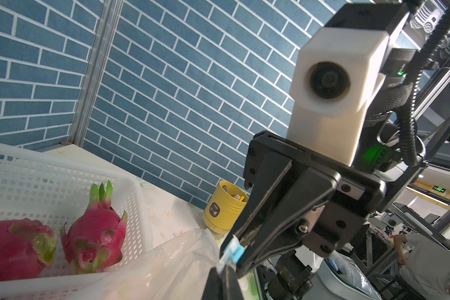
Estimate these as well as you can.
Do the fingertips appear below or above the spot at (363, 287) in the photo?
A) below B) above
B) above
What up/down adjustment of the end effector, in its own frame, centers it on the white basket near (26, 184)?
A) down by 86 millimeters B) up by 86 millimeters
A) down by 86 millimeters
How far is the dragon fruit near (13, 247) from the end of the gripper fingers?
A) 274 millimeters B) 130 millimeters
A) 274 millimeters
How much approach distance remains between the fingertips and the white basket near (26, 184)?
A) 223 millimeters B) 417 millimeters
A) 223 millimeters
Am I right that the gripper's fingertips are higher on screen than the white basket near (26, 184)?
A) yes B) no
B) no
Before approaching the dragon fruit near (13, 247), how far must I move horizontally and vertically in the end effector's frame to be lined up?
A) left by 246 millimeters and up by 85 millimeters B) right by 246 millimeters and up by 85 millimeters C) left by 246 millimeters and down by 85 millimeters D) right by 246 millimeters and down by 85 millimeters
C) left by 246 millimeters and down by 85 millimeters
